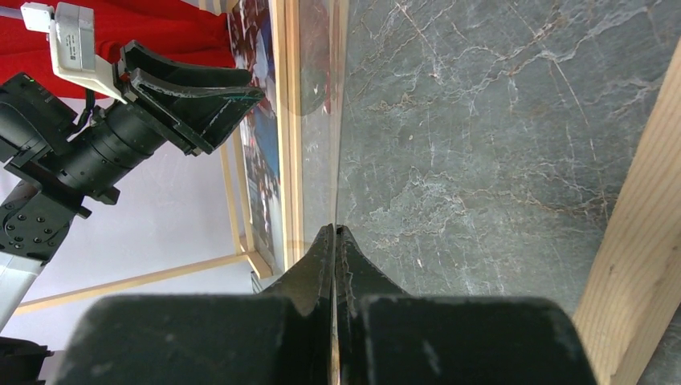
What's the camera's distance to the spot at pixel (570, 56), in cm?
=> 11.3 centimetres
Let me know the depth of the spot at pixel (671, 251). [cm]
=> 9.4 centimetres
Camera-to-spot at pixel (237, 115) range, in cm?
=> 36.4 centimetres
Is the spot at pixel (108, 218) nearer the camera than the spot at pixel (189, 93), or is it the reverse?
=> the spot at pixel (189, 93)
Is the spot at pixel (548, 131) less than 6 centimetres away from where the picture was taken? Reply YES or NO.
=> NO
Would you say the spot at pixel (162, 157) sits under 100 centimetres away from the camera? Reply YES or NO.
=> YES
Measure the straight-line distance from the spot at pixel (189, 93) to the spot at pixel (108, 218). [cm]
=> 56.6 centimetres
